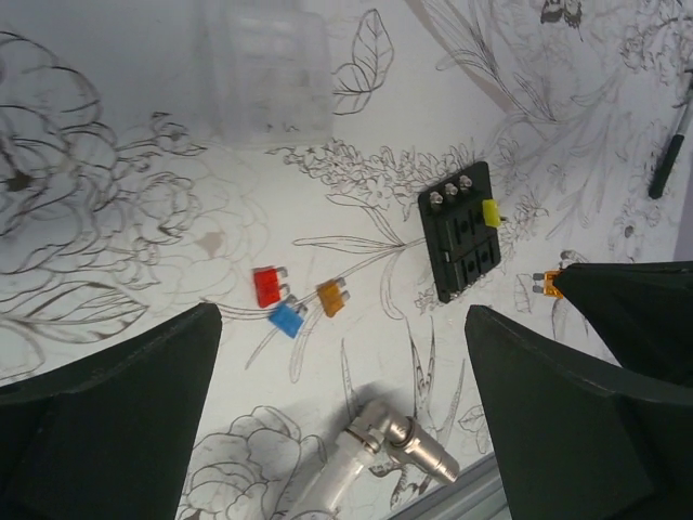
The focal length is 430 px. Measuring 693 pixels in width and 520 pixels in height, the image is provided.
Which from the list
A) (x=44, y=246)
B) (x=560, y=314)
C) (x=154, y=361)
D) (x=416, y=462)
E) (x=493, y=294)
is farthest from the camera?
(x=560, y=314)

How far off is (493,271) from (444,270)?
0.08m

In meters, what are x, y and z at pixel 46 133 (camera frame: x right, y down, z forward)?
(-0.115, -0.049, 0.160)

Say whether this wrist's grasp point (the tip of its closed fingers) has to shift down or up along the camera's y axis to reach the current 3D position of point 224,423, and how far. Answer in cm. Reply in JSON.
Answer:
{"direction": "down", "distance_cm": 6.9}

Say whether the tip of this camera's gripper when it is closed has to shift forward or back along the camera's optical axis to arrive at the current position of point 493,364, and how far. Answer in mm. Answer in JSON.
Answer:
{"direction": "back", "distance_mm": 27}

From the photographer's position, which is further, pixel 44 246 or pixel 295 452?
pixel 295 452

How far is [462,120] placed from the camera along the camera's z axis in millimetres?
291

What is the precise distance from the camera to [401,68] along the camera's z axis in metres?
0.25

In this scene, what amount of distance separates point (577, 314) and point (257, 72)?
0.41m

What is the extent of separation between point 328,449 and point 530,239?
0.792 feet

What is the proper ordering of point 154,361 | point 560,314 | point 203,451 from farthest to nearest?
1. point 560,314
2. point 203,451
3. point 154,361

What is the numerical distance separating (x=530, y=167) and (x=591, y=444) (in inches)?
12.40

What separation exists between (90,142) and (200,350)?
0.10 m

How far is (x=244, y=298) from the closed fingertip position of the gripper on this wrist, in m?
0.09

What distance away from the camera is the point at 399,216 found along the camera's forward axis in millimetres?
274

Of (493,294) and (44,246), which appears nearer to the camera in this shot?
(44,246)

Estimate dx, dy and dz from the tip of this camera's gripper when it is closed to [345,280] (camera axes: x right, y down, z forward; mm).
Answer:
(6, -7, 109)

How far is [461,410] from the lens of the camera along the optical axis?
0.36 m

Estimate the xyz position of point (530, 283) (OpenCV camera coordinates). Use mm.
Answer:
(166, 20, 383)

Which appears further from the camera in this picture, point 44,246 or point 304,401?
point 304,401

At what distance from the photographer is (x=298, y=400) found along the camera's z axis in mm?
254

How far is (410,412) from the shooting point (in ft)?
1.05

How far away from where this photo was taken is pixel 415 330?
0.30 metres

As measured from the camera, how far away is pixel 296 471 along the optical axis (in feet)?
0.87

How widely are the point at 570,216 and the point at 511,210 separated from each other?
0.323 feet

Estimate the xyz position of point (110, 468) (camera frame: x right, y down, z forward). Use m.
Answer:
(-0.047, 0.041, 0.083)

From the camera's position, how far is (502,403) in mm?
116
